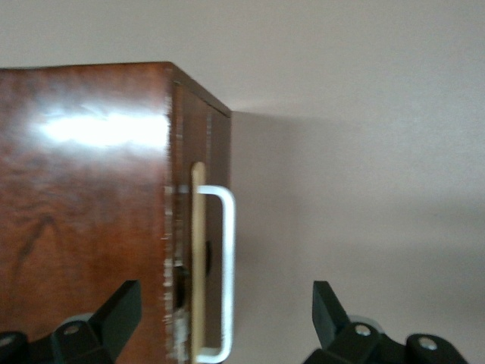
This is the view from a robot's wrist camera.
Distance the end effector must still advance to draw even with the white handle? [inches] 4 inches
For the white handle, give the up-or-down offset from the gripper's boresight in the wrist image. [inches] 4 inches down
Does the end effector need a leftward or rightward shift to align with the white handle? left
